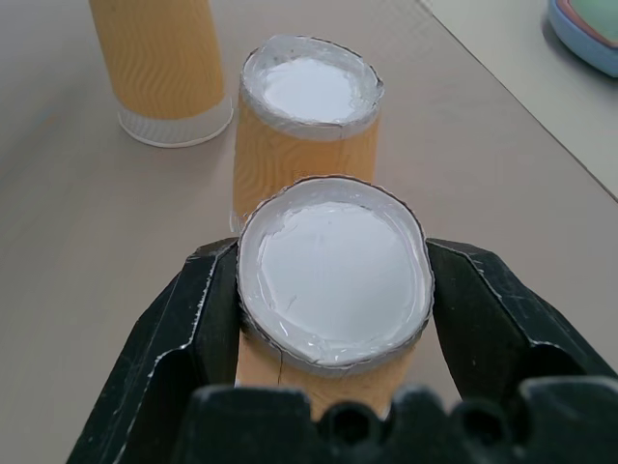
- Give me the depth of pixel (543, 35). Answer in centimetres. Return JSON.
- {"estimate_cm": 36.8}
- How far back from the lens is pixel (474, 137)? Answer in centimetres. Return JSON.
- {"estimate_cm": 26.9}
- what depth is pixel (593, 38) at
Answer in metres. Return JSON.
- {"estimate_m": 0.291}
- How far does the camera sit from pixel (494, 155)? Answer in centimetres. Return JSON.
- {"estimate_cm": 26.0}
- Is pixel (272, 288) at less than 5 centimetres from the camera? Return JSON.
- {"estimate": false}
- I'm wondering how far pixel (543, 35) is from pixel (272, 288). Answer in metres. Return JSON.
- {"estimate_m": 0.424}
